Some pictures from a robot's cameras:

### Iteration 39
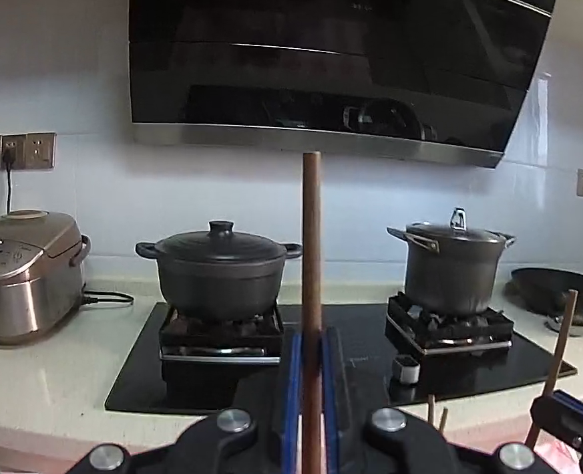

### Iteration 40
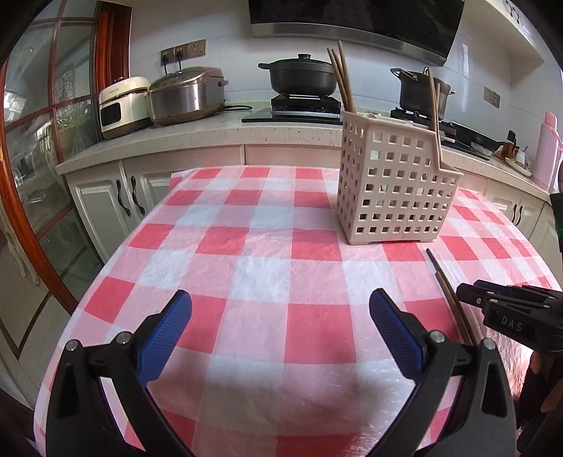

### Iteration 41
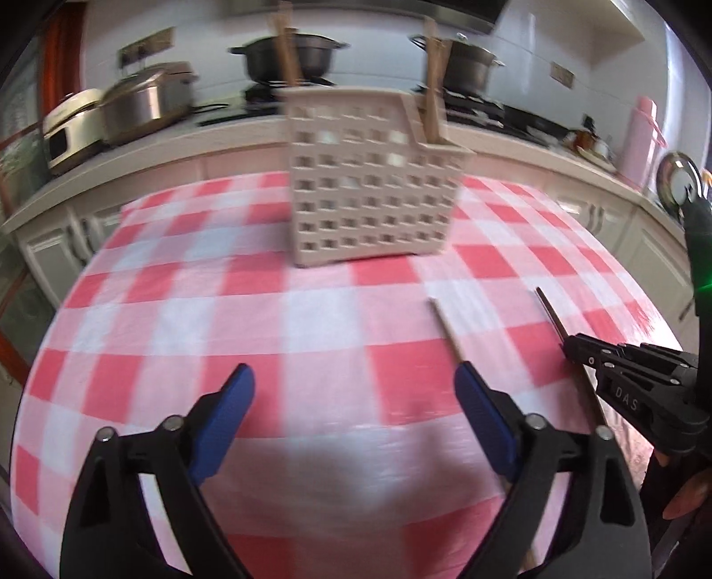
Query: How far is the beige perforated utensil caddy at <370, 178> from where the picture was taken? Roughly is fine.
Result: Around 19 centimeters
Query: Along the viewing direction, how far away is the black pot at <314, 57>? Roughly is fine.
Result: Around 46 centimeters
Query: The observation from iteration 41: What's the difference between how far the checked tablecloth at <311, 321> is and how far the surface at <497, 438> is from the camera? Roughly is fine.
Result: Around 12 centimeters
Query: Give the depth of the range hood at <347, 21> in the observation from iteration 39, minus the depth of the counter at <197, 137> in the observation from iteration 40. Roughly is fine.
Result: 30 centimeters
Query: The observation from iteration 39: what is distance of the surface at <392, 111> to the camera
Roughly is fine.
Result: Around 87 centimeters
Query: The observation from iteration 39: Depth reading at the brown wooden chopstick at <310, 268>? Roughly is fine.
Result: Around 13 centimeters
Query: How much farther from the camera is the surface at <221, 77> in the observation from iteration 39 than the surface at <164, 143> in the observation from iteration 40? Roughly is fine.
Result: 35 centimeters
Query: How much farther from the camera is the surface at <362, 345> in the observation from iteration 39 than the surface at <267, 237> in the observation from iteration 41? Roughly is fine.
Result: 48 centimeters
